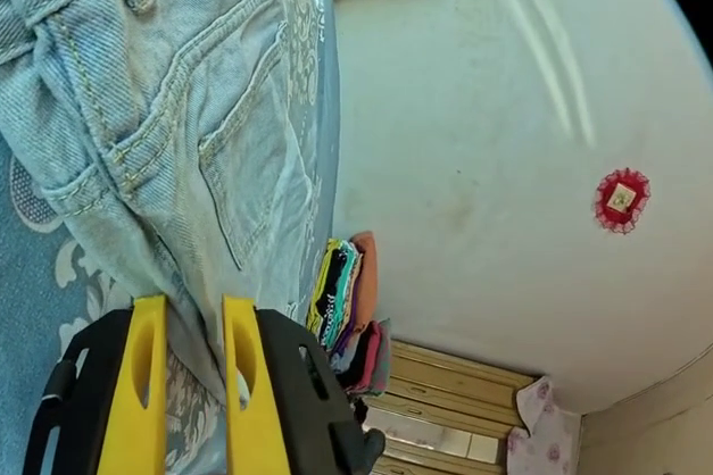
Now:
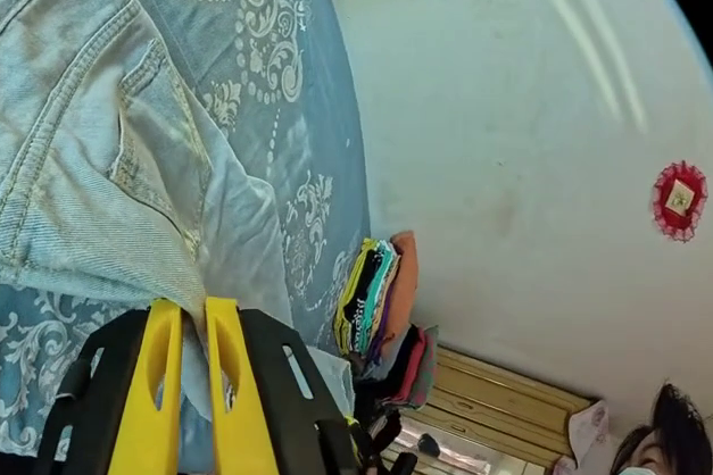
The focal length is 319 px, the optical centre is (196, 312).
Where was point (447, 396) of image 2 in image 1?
[400, 382]
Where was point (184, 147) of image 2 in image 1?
[282, 132]
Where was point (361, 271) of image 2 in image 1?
[328, 268]
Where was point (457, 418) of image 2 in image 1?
[411, 402]
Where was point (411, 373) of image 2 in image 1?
[370, 363]
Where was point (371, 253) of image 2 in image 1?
[336, 252]
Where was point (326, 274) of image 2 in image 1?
[310, 270]
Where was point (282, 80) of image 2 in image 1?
[309, 83]
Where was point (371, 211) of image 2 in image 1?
[335, 213]
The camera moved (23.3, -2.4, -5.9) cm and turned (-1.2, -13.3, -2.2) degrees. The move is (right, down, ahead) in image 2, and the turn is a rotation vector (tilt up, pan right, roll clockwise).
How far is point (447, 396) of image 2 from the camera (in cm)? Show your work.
In image 1: (400, 382)
Lens distortion: too large to triangulate
Depth by eye ≈ 192.9 cm
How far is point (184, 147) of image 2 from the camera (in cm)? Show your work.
In image 1: (282, 132)
Lens distortion: too large to triangulate
Depth by eye ≈ 41.1 cm
